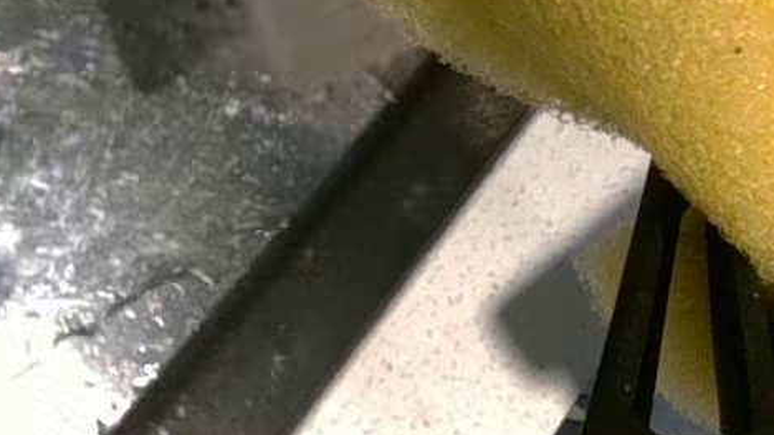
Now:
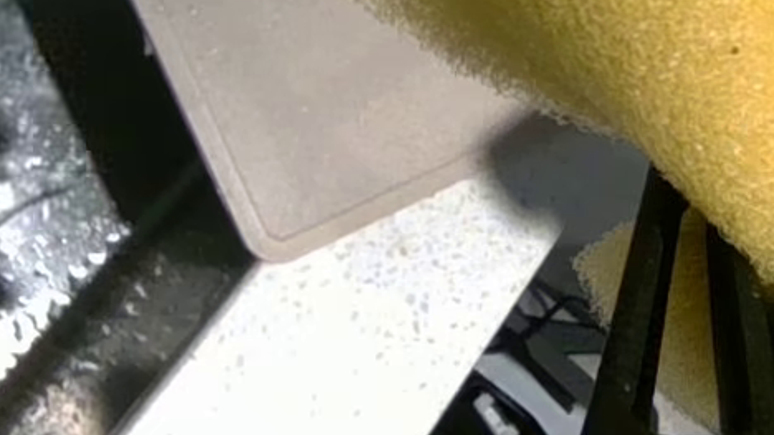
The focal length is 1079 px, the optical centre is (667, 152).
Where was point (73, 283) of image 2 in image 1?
[100, 429]
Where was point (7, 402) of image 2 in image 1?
out of view
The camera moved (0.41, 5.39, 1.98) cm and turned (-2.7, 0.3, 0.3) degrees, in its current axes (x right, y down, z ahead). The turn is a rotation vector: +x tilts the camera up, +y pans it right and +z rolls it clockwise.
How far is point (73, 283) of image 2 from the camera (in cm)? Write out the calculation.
Same point in image 1: (100, 429)
Lens distortion: small
Corrected for the turn = (100, 429) rotated by (2.7, -0.3, -0.3) degrees = (100, 379)
Parallax in y = 379 - 283 = 96 px
Pixels from centre = 379 - 152 = 227 px
Depth = (focal length * move down - pixels from centre * move ahead) / parallax = (1079 * 5.39 - 227 * 1.98) / 96 = (5815.81 - 449.46) / 96 = 5366.35 / 96 = 55.9 cm
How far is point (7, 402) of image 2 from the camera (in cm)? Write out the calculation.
Same point in image 1: out of view, so can't triangulate
Depth ~ 53.8 cm
